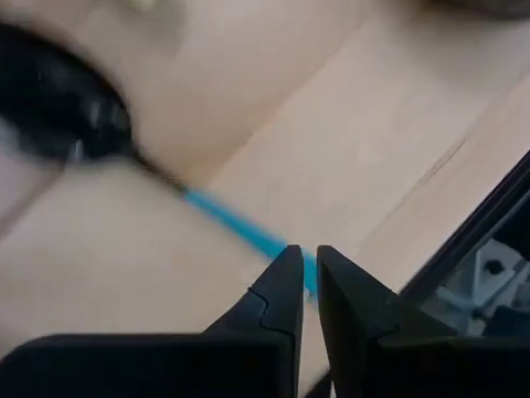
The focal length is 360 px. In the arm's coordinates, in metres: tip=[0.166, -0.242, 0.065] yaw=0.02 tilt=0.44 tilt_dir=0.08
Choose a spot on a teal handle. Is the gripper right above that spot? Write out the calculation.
Teal handle: pixel (264, 242)
Where the gripper would land: (240, 199)
Error right in the picture ≈ 0.012 m
Error up in the picture ≈ -0.025 m
Picture right, in the arm's axes = (cos(yaw), sin(yaw)) = (cos(0.02), sin(0.02)) = (1.000, 0.020)
Picture up, in the arm's axes = (-sin(yaw), cos(yaw)) = (-0.020, 1.000)
Move = error right × picture right + error up × picture up = 0.012 × (1.000, 0.020) + (-0.025) × (-0.020, 1.000) = (0.013, -0.025) m
Target = tip + move = (0.166, -0.242) + (0.013, -0.025) = (0.179, -0.267) m
Distance to move = √(0.013² + (-0.025)²) = 0.028 m
Lined up (within 0.02 m)? 0.028 ≥ 0.02, so no
